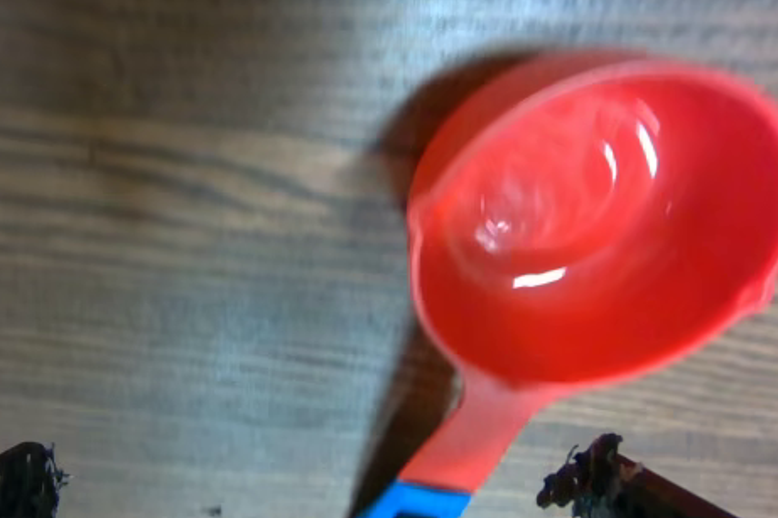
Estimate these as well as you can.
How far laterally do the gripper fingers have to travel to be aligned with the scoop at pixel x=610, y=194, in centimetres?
6.1 right
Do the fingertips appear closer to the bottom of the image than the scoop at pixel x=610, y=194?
yes
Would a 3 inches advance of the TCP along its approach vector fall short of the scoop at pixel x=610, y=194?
no
